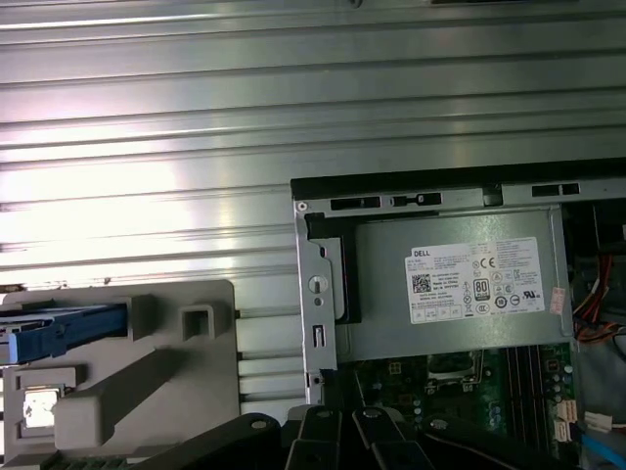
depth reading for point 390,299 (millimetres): 216
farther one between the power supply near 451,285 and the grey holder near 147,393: grey holder
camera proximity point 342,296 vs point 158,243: point 342,296
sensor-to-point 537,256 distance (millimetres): 219
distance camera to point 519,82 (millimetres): 390
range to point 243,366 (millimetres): 368
